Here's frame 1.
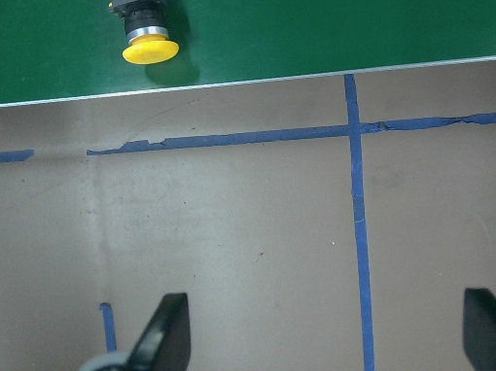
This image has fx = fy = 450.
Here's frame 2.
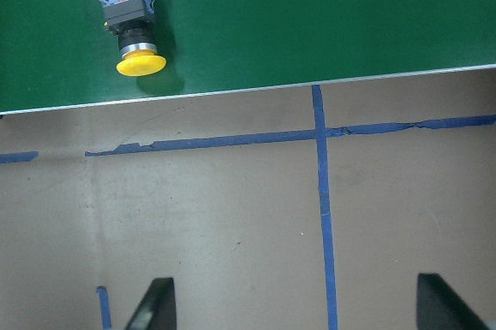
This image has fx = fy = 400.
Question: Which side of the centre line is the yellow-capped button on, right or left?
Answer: Left

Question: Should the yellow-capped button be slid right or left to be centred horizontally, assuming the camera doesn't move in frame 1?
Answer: Right

